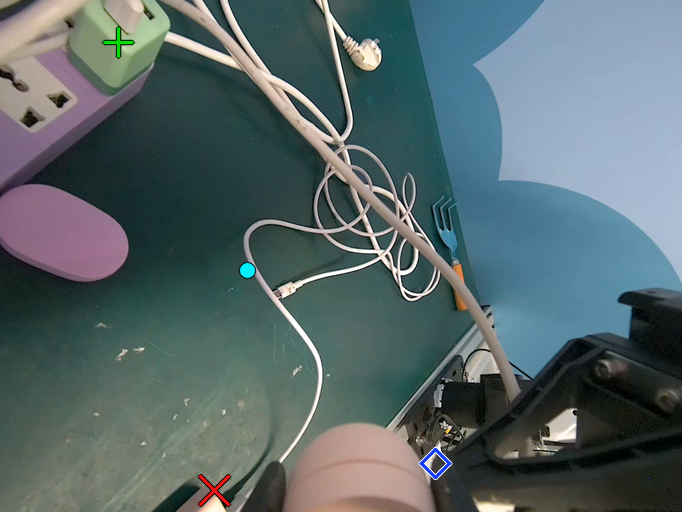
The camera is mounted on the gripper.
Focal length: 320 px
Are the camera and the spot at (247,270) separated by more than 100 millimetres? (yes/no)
Yes
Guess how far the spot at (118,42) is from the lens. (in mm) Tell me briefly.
Depth: 181 millimetres.
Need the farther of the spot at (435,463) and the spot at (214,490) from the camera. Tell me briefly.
The spot at (214,490) is deeper.
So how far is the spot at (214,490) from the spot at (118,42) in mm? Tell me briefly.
My estimate is 275 millimetres.
